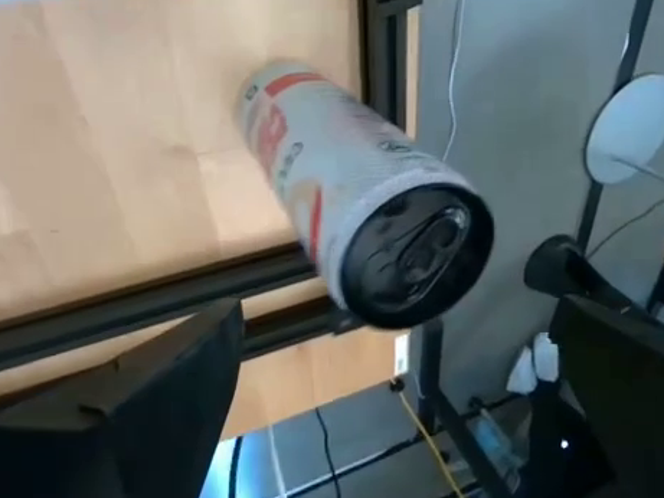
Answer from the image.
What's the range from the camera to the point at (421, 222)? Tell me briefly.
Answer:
From the lens, the point at (421, 222) is about 14.5 centimeters away.
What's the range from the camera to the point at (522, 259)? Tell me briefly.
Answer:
From the lens, the point at (522, 259) is about 166.2 centimeters away.
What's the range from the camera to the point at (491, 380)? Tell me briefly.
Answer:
From the lens, the point at (491, 380) is about 200.1 centimeters away.
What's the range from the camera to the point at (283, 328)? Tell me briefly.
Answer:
From the lens, the point at (283, 328) is about 33.1 centimeters away.
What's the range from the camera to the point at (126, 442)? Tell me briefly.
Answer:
From the lens, the point at (126, 442) is about 6.4 centimeters away.
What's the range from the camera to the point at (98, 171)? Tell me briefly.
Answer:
From the lens, the point at (98, 171) is about 24.9 centimeters away.
